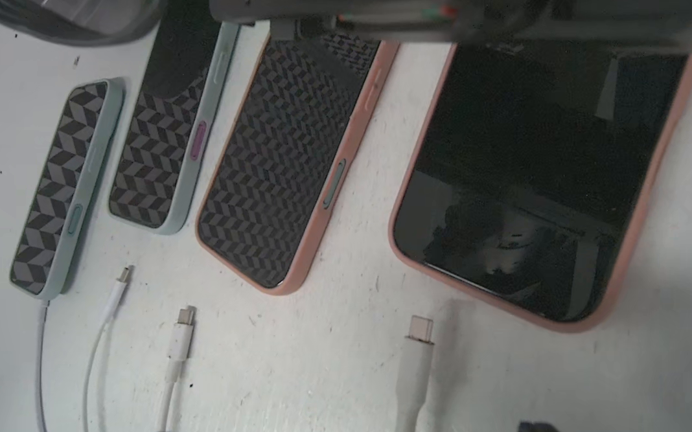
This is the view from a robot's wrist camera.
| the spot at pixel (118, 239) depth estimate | 0.253 meters |
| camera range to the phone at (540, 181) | 0.139 meters |
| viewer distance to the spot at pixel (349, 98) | 0.181 meters |
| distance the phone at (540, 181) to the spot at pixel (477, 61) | 0.045 meters |
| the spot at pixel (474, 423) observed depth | 0.142 meters |
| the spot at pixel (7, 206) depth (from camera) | 0.343 meters |
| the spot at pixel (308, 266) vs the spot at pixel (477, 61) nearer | the spot at pixel (477, 61) |
